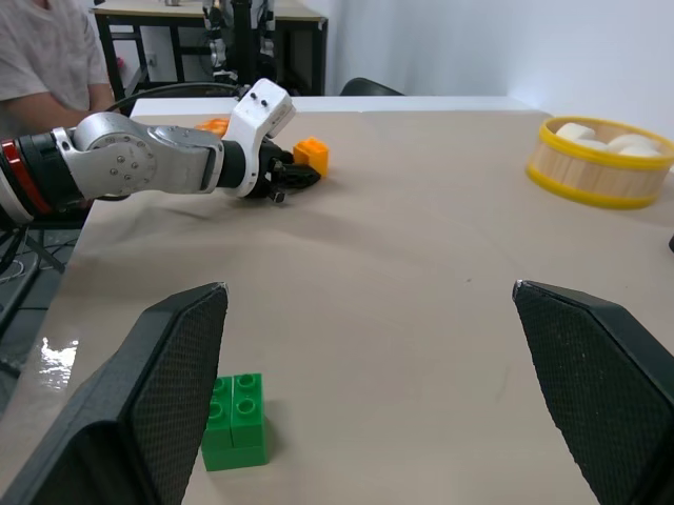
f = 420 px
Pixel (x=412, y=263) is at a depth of 37.0 cm.
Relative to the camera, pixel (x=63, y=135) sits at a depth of 31.0 cm.
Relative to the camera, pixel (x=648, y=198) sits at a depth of 50.3 cm.
